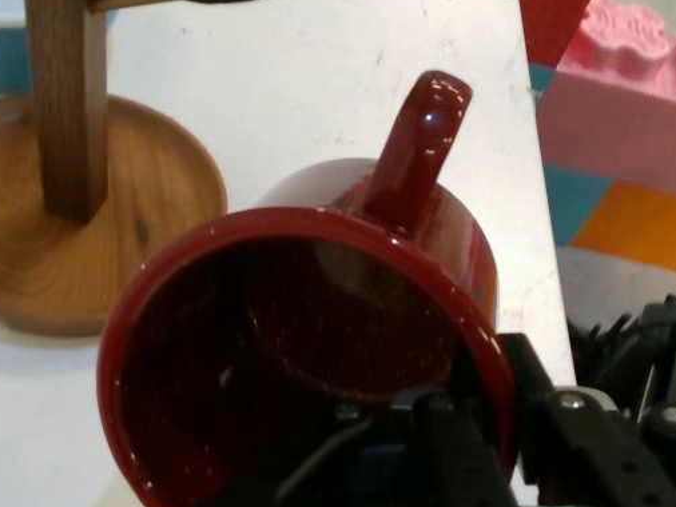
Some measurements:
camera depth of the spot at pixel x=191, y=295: 198 millimeters
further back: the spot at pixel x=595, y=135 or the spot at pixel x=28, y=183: the spot at pixel x=595, y=135
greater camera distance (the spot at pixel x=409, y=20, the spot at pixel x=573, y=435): the spot at pixel x=409, y=20
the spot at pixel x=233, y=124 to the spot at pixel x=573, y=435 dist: 382 millimeters
